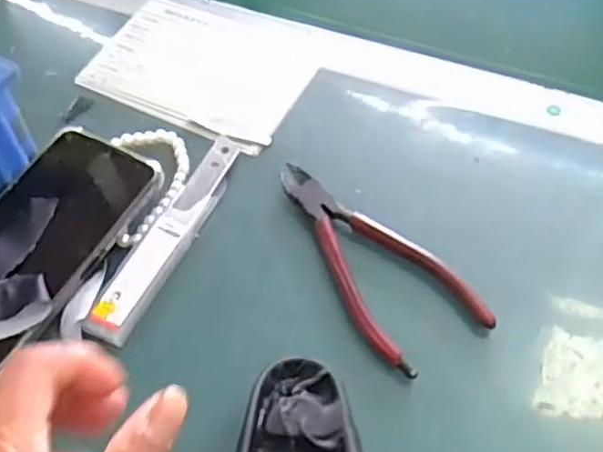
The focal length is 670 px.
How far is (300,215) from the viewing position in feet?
1.354

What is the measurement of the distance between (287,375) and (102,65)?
29.1 centimetres

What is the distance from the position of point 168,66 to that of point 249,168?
0.113 m

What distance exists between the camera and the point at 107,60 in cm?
49.7

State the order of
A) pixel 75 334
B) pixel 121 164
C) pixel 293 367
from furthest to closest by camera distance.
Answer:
pixel 121 164 → pixel 75 334 → pixel 293 367

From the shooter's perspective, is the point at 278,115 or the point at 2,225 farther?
the point at 278,115

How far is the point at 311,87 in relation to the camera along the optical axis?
0.483m

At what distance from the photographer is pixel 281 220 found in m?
0.414

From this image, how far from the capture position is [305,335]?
373 millimetres

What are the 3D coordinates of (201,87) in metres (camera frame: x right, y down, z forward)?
(-0.071, -0.099, 0.479)

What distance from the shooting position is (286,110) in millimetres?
472

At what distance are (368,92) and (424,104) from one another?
41 mm

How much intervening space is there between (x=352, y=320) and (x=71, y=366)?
165mm

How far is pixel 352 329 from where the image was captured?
0.371m

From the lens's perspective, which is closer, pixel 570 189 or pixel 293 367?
pixel 293 367

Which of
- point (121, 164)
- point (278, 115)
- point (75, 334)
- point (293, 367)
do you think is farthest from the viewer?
point (278, 115)

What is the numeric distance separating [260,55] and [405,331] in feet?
0.788

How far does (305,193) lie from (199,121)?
0.102 m

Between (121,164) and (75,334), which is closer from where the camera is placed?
(75,334)

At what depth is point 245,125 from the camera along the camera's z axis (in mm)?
461

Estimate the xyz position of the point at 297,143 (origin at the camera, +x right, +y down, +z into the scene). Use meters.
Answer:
(-0.003, -0.056, 0.452)

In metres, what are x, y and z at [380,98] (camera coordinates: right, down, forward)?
(0.057, -0.092, 0.479)

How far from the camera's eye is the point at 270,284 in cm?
39.4
